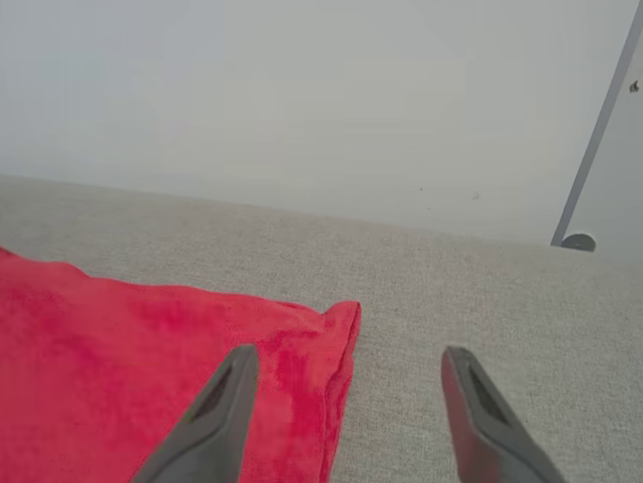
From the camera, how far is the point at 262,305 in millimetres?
251

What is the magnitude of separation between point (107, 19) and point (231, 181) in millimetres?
211

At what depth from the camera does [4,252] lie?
0.288 meters

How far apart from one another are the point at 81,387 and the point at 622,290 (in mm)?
320

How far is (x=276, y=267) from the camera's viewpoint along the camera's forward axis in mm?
301

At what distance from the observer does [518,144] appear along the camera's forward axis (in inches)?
20.13

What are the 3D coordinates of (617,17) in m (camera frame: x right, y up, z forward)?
(0.281, 0.212, 0.439)

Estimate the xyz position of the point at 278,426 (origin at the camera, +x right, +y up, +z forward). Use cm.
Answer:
(-1.8, -7.8, 19.2)

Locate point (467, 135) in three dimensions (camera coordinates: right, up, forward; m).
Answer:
(0.161, 0.115, 0.516)

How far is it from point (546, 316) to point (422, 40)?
1.059 ft

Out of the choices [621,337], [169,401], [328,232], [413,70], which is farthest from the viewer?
[413,70]

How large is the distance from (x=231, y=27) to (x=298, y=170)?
6.49 inches

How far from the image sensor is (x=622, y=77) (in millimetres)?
468

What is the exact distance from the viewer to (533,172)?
1.718 feet

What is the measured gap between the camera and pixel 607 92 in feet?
1.560

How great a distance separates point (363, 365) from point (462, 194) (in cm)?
37.4

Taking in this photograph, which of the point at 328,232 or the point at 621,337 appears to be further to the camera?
the point at 328,232

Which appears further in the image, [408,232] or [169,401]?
[408,232]

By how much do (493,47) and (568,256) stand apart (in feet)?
0.802

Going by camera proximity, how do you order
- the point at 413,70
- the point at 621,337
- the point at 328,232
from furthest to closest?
the point at 413,70 > the point at 328,232 > the point at 621,337

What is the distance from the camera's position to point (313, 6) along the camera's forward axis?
0.479 meters

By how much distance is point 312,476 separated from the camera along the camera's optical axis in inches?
6.78

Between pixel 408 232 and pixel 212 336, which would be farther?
pixel 408 232
